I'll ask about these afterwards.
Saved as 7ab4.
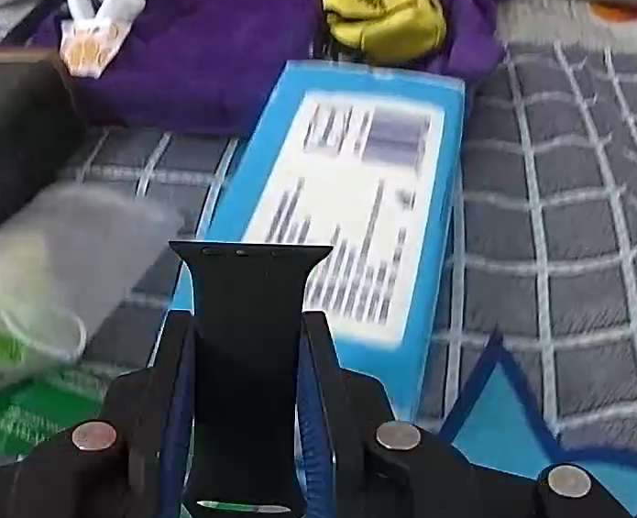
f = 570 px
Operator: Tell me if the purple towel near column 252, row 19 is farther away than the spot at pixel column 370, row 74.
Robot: Yes
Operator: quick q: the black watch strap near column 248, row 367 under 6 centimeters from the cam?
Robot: No
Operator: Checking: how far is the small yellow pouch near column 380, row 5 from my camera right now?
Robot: 34.1 centimeters
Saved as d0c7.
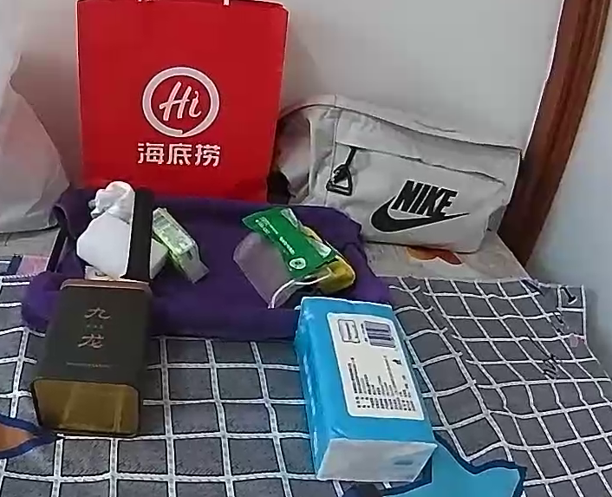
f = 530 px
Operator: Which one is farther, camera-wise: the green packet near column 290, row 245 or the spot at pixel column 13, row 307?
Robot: The green packet near column 290, row 245
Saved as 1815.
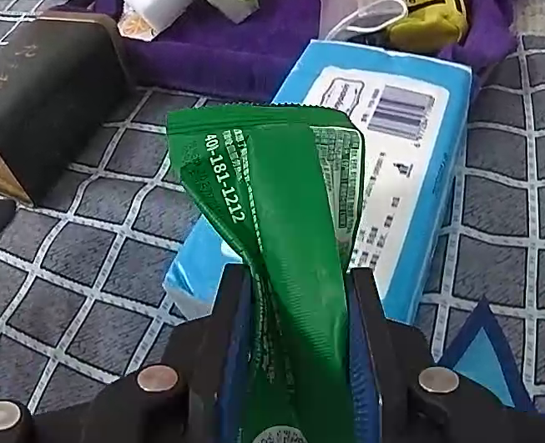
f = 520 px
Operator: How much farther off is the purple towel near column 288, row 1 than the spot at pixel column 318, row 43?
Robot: 12.7 centimeters
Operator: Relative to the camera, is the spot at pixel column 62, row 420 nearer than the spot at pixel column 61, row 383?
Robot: Yes
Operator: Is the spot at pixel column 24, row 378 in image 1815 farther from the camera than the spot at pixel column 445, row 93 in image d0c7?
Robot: No
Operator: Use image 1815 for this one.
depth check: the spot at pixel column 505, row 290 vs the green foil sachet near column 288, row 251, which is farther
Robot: The spot at pixel column 505, row 290
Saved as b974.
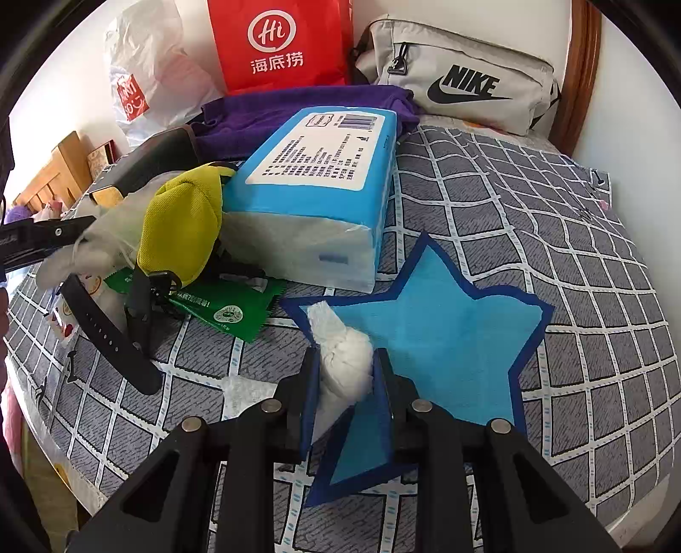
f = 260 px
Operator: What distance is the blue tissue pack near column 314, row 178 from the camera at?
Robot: 12.2 centimeters
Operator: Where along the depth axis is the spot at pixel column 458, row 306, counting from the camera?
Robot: 13.8 centimeters
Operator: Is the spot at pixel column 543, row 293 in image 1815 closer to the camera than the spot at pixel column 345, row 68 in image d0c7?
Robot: Yes
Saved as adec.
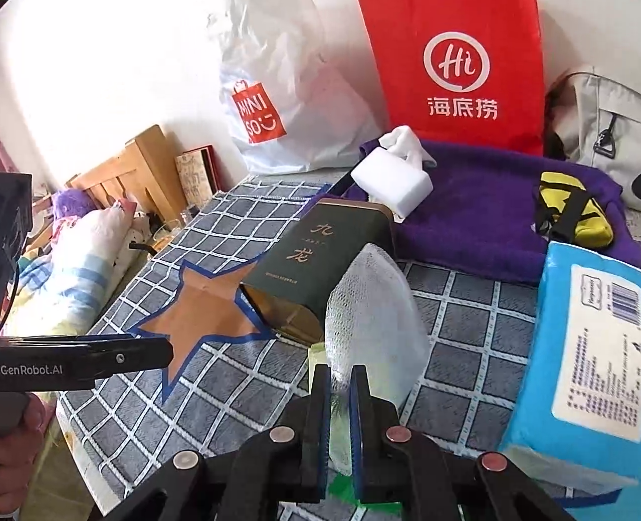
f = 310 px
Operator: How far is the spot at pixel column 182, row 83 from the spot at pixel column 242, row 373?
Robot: 79.1 centimeters
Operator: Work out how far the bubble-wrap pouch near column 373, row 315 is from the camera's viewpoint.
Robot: 14.2 centimeters
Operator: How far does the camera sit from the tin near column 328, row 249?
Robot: 23.1 centimeters
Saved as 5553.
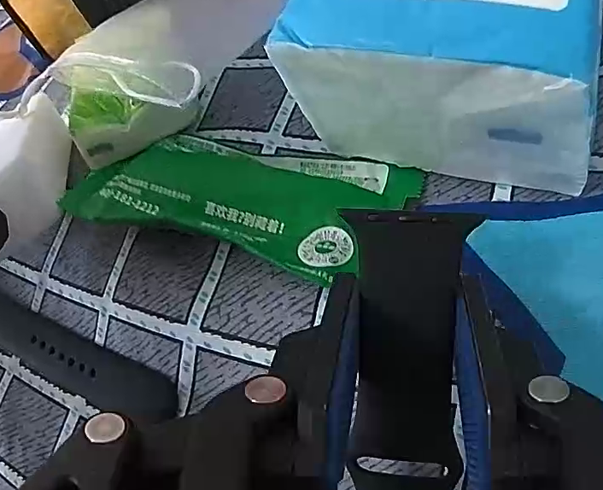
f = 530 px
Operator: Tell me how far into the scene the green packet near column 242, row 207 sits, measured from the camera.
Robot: 17.2 centimeters
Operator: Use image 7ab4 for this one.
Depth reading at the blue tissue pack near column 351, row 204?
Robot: 21.0 centimeters
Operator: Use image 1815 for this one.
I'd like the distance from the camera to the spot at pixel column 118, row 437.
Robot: 6.8 centimeters
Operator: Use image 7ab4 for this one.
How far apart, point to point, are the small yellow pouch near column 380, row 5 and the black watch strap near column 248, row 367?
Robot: 30.2 centimeters
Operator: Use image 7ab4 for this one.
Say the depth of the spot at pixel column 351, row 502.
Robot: 7.1 centimeters
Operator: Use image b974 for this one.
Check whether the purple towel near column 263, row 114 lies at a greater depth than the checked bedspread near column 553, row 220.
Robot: Yes
